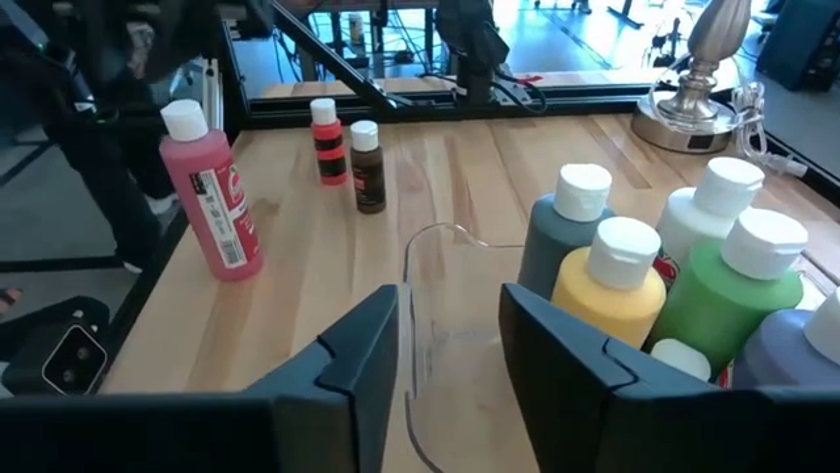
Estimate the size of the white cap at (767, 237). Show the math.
Actual span ≈ 3.3 cm
Edges: (748, 277), (780, 213)
Span in pixels = √((780 - 748)² + (277 - 213)²) = 72 px
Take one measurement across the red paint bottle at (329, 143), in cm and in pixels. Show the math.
Actual span ≈ 10.1 cm
Edges: (321, 99), (337, 185)
Span in pixels = √((337 - 321)² + (185 - 99)²) = 87 px
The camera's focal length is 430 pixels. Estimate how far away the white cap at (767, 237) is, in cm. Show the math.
Distance from the camera = focal length × actual span / span in pixels = 430 × 3.3 / 72 = 19.7 cm
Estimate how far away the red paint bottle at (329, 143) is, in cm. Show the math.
Distance from the camera = focal length × actual span / span in pixels = 430 × 10.1 / 87 = 49.9 cm
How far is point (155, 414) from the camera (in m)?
0.035
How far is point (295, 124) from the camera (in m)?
0.646
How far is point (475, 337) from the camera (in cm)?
35.0
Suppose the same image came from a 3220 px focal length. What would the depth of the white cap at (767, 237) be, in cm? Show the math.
Distance from the camera = focal length × actual span / span in pixels = 3220 × 3.3 / 72 = 147.6 cm
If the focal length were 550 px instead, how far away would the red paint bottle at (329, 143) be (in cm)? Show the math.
Distance from the camera = focal length × actual span / span in pixels = 550 × 10.1 / 87 = 63.9 cm
